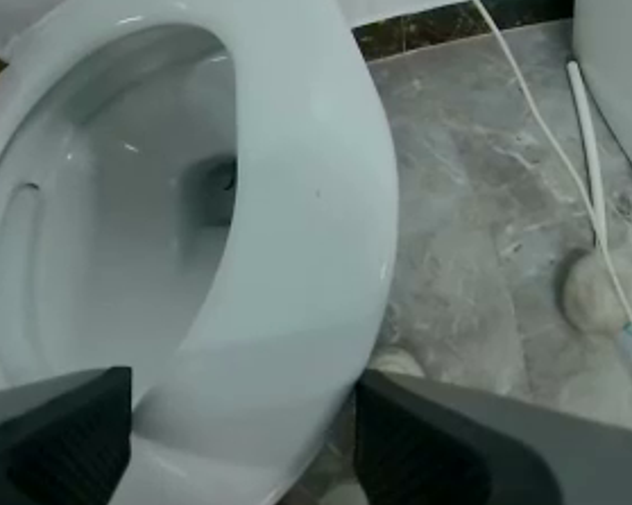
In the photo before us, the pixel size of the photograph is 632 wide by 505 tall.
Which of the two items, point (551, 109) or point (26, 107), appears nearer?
point (26, 107)

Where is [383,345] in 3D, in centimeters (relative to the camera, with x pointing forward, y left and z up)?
(49.2, -9.7, -13.1)

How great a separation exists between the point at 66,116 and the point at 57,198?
8.7cm

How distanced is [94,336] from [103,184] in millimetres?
165

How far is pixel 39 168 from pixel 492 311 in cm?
58.4

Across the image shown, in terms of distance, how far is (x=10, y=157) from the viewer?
226 mm

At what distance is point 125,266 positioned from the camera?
1.033 feet

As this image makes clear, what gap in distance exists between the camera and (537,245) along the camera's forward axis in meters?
0.484

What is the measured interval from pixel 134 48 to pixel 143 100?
0.086 m

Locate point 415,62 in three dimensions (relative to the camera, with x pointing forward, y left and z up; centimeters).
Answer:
(63.4, -21.6, 37.5)

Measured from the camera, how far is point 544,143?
528 mm

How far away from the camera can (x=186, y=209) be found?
400 millimetres

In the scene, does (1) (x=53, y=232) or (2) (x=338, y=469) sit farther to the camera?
(2) (x=338, y=469)

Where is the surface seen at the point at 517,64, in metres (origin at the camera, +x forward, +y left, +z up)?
(0.585, -0.410, 0.346)

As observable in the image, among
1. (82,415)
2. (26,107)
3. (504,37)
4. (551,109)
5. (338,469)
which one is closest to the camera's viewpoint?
(82,415)

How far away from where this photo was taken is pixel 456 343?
47.2 cm

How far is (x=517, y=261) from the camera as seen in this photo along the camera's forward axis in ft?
1.590

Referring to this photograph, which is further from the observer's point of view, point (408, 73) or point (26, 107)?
point (408, 73)

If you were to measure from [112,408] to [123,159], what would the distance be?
0.344 metres

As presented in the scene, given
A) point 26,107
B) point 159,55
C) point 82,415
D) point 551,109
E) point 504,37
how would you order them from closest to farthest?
point 82,415 → point 26,107 → point 159,55 → point 551,109 → point 504,37

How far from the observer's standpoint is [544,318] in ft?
1.483

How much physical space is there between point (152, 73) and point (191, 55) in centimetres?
5.1

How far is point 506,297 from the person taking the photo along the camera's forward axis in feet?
1.553
